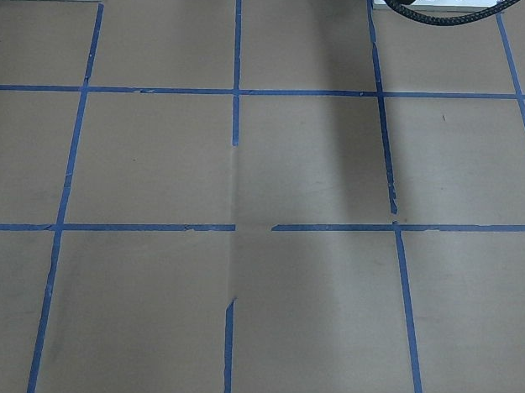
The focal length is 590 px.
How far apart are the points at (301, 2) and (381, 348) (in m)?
0.618
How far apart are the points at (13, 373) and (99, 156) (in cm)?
31.9
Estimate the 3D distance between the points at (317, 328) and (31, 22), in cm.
71.0
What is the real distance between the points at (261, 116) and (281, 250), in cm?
22.7
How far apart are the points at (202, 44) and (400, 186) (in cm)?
41.3
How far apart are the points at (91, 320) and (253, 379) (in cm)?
22.8
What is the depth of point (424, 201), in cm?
88.5
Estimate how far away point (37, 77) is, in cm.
96.2
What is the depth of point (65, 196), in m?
0.866
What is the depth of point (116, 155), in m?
0.903
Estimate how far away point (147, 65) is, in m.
0.990
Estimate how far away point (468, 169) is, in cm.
91.3
